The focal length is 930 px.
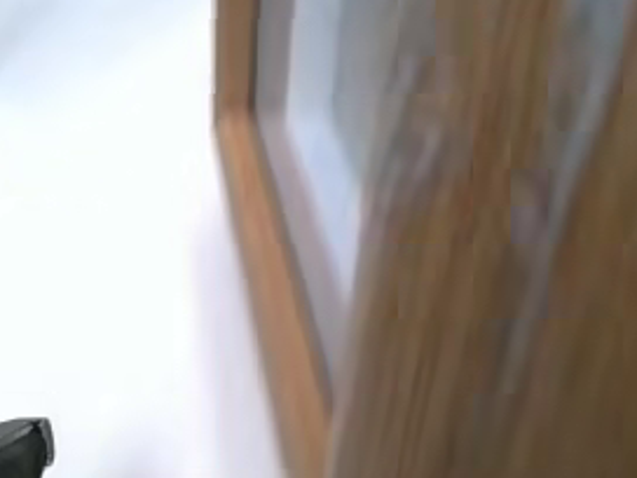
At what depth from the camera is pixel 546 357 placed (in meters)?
0.066

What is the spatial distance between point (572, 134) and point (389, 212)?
0.014 m

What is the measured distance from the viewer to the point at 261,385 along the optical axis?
0.475 feet

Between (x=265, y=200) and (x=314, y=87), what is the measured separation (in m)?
0.021

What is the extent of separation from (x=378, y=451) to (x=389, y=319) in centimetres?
1.2

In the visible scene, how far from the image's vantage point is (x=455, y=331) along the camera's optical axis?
0.066 meters

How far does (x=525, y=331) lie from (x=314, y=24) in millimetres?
106

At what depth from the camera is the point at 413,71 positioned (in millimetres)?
64

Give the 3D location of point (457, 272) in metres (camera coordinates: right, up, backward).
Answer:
(0.010, -0.002, -0.065)

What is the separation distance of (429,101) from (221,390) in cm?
9.4

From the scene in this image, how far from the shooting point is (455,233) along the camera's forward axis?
0.064 meters

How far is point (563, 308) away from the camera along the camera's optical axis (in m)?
0.064

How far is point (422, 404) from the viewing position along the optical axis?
0.229 feet

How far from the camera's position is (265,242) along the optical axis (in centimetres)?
15.8

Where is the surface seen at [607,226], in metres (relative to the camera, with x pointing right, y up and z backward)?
(0.019, 0.001, -0.062)

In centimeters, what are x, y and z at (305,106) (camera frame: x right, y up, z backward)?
(-0.2, 2.3, -17.0)

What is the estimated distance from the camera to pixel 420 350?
68mm
